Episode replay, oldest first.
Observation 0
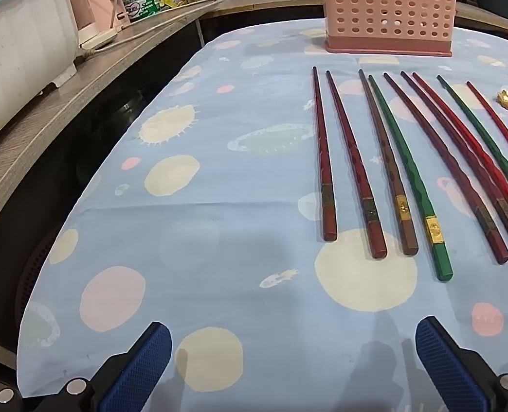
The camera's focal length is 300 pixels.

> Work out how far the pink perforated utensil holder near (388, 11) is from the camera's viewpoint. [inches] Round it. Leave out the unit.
12
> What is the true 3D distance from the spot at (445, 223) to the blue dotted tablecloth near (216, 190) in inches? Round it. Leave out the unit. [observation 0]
6
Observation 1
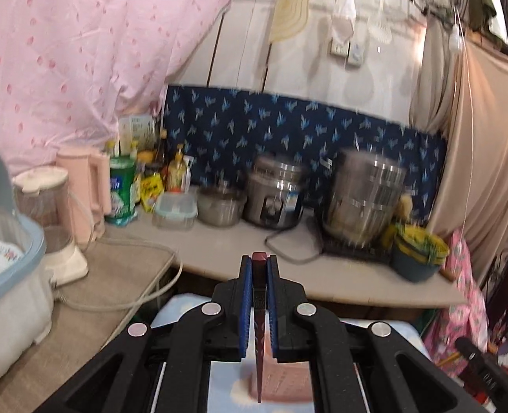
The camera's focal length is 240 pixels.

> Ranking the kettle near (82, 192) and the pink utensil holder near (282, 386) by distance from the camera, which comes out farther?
kettle
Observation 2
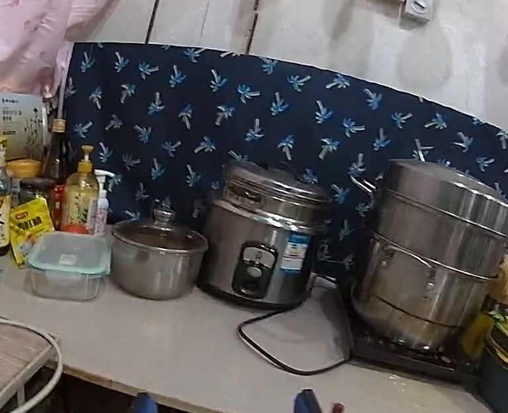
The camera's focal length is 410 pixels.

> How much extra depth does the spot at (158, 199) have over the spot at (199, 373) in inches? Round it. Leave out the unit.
22
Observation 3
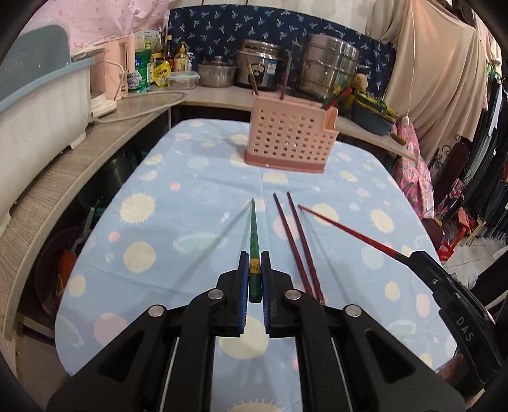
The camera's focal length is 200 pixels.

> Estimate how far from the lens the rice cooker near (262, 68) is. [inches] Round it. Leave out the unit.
29
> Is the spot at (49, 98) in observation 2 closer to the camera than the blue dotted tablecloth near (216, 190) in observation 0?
no
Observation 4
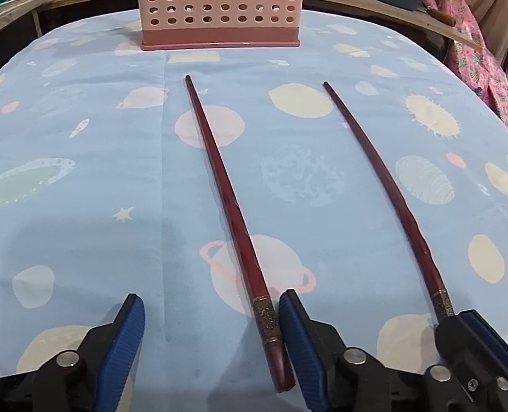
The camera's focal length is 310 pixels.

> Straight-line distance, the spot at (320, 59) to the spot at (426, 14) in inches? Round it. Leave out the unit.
31
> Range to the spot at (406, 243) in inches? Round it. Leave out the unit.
6
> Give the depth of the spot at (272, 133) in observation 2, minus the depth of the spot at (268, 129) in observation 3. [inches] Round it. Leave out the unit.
25
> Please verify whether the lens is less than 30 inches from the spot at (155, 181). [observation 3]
yes
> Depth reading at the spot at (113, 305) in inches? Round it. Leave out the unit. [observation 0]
6
